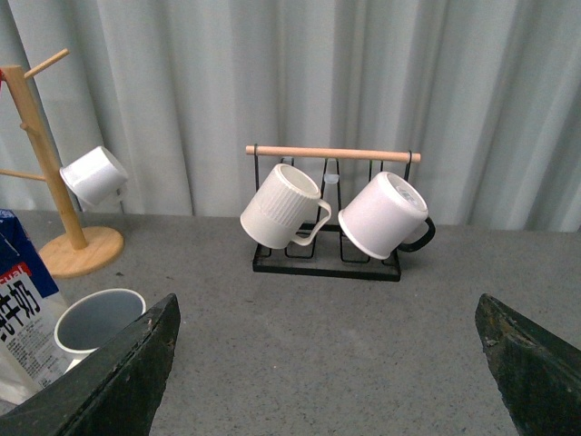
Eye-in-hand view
Q: I want to know the distance between the gripper fingertips and the cup seen at [287, 199].
A: 0.378 metres
